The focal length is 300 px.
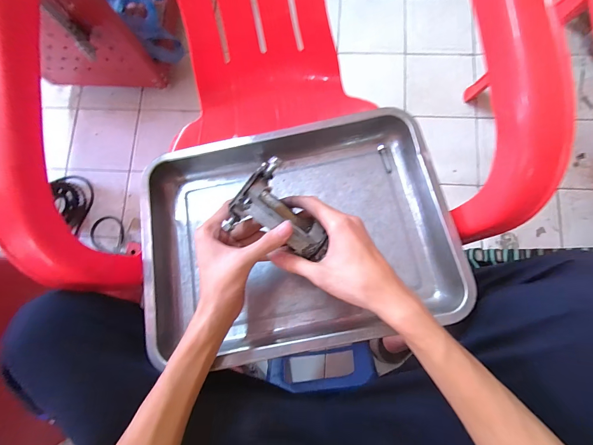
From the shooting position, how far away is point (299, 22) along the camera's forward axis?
0.407m

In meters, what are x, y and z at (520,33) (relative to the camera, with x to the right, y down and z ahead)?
(0.196, -0.165, 0.260)

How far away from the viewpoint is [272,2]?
1.273 ft

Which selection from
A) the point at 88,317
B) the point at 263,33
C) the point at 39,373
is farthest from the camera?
the point at 263,33

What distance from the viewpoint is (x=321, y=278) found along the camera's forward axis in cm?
28.3

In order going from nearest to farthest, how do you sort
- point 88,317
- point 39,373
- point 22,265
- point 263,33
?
1. point 22,265
2. point 39,373
3. point 88,317
4. point 263,33

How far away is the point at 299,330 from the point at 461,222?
24.3 centimetres

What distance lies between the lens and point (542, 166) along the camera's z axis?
10.57 inches

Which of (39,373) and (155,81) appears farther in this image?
(155,81)

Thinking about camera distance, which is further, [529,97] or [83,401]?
[83,401]

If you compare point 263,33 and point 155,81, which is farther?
point 155,81

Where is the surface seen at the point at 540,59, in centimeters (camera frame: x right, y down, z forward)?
(20.9, -14.0, 25.5)

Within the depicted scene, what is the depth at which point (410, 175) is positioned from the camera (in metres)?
0.418

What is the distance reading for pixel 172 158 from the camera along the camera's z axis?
0.436 metres

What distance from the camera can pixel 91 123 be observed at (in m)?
0.974

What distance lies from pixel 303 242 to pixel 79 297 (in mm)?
276

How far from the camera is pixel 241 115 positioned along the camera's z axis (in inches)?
19.73

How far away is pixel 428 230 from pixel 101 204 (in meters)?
0.894

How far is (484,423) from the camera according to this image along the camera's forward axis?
24.9 centimetres

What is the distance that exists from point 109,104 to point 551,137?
1.165 meters

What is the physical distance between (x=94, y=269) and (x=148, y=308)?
8.1 centimetres

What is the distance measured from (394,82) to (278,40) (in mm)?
582

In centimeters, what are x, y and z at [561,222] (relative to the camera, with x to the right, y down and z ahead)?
(71.4, 0.1, 80.1)
